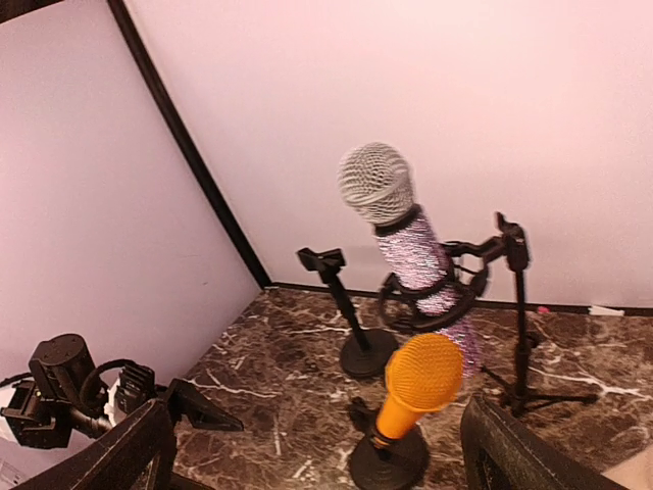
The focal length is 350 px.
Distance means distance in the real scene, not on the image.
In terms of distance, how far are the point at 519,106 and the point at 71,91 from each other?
853 millimetres

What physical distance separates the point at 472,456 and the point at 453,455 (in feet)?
1.290

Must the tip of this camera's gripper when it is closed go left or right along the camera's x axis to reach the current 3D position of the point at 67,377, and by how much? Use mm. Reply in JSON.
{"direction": "left", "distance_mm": 246}

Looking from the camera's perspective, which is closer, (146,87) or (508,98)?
(508,98)

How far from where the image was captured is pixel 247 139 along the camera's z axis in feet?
2.334

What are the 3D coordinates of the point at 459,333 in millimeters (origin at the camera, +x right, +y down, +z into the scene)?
(121, 74, 275)

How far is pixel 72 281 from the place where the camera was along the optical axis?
61.5 centimetres

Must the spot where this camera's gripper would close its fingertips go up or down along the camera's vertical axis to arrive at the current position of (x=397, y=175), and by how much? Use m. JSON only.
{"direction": "up", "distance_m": 0.097}

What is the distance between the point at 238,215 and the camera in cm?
90.4

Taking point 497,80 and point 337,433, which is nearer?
point 497,80

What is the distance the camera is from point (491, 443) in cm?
7.7

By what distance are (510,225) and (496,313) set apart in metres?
0.369

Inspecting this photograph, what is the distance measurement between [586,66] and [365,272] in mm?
579

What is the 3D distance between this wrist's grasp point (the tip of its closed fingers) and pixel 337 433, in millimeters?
470

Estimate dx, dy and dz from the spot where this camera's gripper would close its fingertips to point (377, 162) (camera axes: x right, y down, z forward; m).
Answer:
(0.037, -0.105, 0.122)

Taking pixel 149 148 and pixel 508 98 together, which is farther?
pixel 149 148

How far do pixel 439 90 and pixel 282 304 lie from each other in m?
0.615

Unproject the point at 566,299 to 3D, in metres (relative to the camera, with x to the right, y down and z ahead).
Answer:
(0.441, 0.095, 0.506)

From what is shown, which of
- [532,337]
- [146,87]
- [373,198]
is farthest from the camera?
[146,87]

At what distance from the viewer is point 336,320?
0.733 m

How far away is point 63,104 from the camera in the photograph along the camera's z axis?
0.580m

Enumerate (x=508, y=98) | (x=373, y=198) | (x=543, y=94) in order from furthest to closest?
(x=508, y=98)
(x=543, y=94)
(x=373, y=198)

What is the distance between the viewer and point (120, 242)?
0.704 metres

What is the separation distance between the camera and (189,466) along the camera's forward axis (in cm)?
52.5

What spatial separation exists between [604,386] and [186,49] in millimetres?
969

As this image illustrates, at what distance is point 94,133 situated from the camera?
2.113ft

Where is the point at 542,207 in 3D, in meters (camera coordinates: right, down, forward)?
(0.337, -0.057, 0.448)
